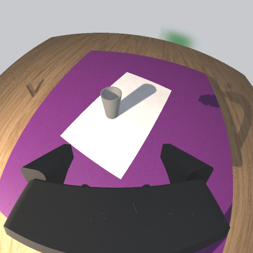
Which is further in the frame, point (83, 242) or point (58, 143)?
point (58, 143)

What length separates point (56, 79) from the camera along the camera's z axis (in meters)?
1.90

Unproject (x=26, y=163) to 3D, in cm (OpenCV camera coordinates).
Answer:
(-37.0, 14.1, 33.4)

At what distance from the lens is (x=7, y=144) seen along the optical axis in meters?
1.13

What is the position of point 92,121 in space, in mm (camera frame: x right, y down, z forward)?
(-128, -19, 456)

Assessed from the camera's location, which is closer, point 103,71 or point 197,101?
point 197,101

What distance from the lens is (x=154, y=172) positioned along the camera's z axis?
14.47 inches

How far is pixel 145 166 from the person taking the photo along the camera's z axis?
377 mm

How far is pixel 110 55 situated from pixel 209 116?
0.75 m

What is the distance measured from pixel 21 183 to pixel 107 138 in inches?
14.68

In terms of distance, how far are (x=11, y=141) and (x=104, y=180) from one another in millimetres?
1737

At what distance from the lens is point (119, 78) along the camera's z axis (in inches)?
24.30

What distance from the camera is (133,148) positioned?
0.41 meters

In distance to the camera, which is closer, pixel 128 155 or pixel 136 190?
pixel 136 190

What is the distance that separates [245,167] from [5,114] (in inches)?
161.31

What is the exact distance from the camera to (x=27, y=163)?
1.101 ft

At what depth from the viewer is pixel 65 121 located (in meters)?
0.45

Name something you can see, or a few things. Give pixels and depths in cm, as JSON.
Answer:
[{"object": "cup", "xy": [111, 104], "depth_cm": 38.7}]
